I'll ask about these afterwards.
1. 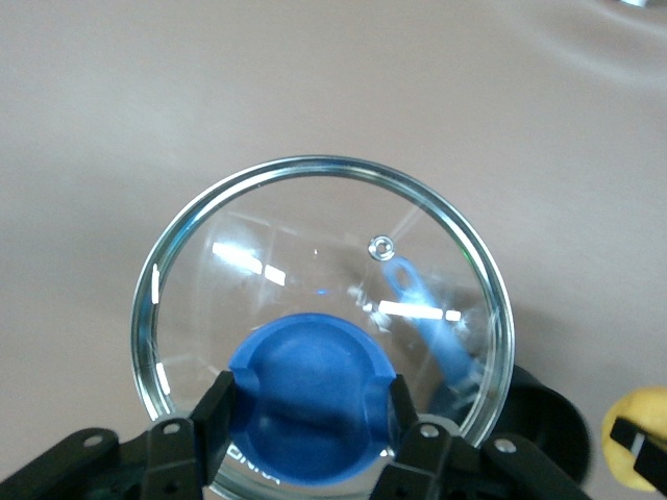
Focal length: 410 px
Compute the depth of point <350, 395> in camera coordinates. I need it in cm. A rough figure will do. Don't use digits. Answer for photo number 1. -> fourteen centimetres
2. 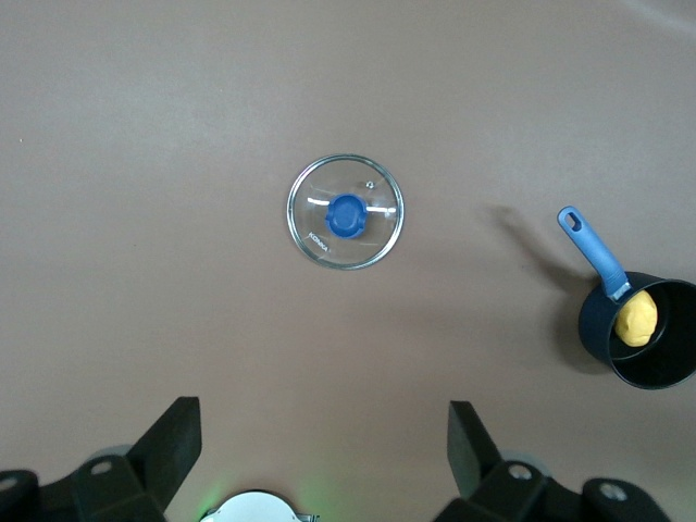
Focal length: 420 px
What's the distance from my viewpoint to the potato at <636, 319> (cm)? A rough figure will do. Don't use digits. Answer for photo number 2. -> sixty-three centimetres
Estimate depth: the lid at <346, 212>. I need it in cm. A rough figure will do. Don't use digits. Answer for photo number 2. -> fifty-seven centimetres
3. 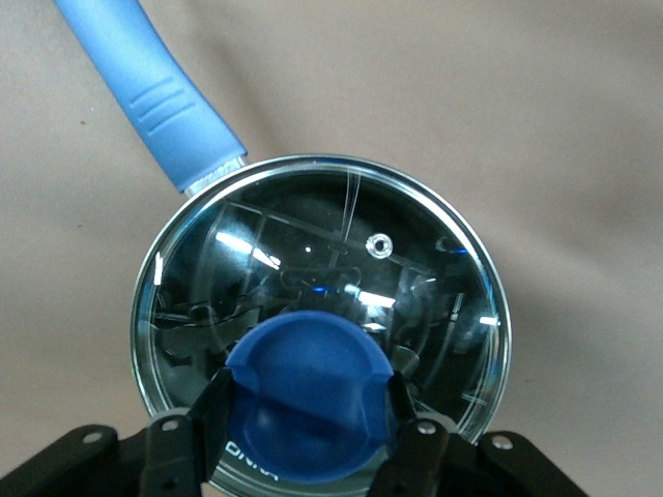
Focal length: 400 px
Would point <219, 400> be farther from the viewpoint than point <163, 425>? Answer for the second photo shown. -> yep
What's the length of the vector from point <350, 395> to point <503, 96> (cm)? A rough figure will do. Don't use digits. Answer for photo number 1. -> forty-five centimetres
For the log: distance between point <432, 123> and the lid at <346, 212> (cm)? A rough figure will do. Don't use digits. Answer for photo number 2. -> nineteen centimetres
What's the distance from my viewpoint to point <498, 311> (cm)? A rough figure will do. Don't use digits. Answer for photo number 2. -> sixty-eight centimetres
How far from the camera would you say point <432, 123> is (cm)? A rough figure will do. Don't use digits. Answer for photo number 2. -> sixty-two centimetres
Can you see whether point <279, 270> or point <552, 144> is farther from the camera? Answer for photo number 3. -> point <552, 144>
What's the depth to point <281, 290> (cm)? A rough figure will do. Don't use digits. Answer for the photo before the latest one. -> sixty-five centimetres
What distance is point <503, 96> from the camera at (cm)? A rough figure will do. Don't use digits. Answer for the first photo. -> forty-seven centimetres
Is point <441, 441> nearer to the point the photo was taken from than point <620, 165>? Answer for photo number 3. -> yep
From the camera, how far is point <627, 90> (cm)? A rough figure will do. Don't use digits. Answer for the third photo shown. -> twenty-five centimetres
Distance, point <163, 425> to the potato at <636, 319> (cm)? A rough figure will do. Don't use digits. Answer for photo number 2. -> seventy centimetres
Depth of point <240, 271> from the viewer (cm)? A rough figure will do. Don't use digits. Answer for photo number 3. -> eighteen centimetres
